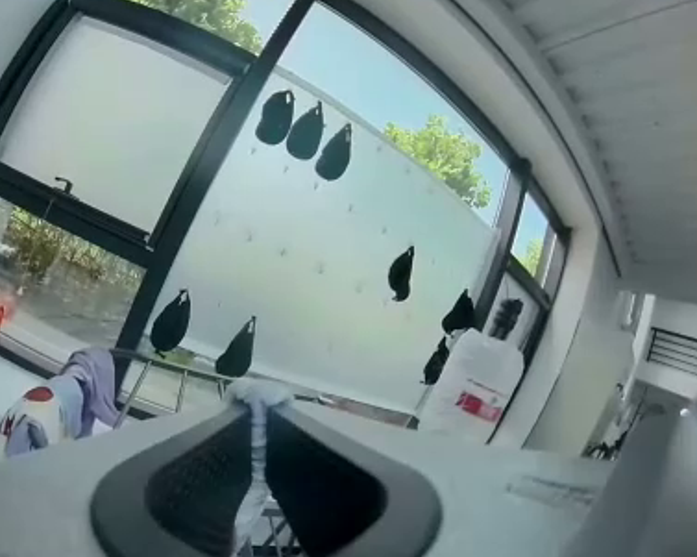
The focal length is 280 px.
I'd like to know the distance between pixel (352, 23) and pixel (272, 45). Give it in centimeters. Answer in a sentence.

Pixel (352, 23) and pixel (272, 45) sit about 54.4 centimeters from each other.

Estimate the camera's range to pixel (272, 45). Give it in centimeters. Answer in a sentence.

From the viewpoint of this photo, pixel (272, 45) is 89.0 centimeters away.

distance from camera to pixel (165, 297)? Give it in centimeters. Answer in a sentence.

From the viewpoint of this photo, pixel (165, 297) is 91.7 centimeters away.

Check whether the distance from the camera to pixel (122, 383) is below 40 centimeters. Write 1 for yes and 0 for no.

0

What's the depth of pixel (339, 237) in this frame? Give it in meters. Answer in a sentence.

From the viewpoint of this photo, pixel (339, 237) is 1.261 meters away.

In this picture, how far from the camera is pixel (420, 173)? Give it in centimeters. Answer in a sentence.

Relative to the camera, pixel (420, 173) sits at a depth of 144.8 centimeters.

